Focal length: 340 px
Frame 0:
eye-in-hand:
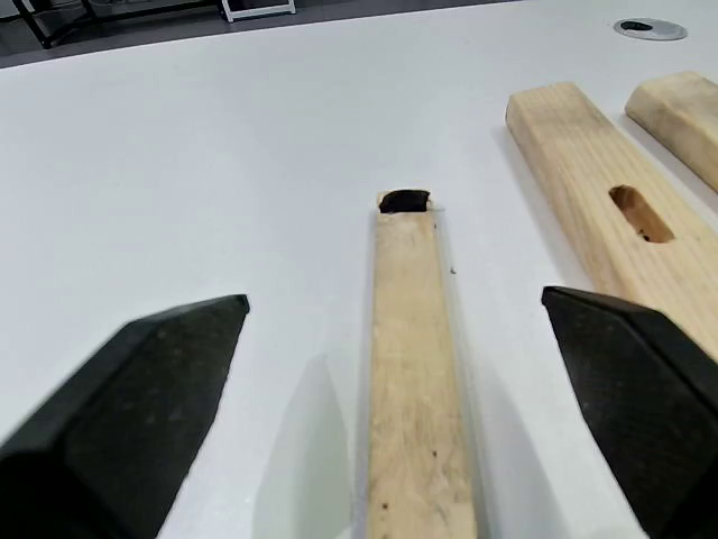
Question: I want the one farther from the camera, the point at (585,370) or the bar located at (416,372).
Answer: the bar located at (416,372)

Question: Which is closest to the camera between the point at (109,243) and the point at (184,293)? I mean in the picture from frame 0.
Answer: the point at (184,293)

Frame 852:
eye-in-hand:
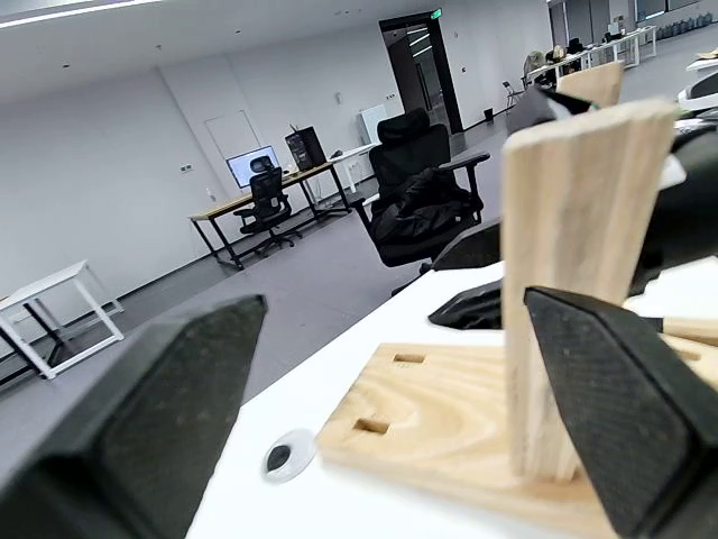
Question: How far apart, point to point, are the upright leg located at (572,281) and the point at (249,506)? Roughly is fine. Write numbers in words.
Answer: thirty-one centimetres

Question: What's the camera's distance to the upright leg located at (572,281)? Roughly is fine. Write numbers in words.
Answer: twelve centimetres

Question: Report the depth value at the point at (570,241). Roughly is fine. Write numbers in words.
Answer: eleven centimetres

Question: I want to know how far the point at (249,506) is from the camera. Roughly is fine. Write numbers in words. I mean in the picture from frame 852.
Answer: twenty-nine centimetres

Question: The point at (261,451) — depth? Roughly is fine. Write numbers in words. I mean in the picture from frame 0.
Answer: eleven centimetres

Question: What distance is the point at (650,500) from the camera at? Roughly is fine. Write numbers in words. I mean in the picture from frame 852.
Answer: five centimetres

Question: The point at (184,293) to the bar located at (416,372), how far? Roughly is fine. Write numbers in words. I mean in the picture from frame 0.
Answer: twelve centimetres

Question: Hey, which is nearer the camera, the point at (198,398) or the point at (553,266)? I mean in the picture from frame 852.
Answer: the point at (198,398)

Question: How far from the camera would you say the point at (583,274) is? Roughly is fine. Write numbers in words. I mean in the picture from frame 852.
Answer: twelve centimetres

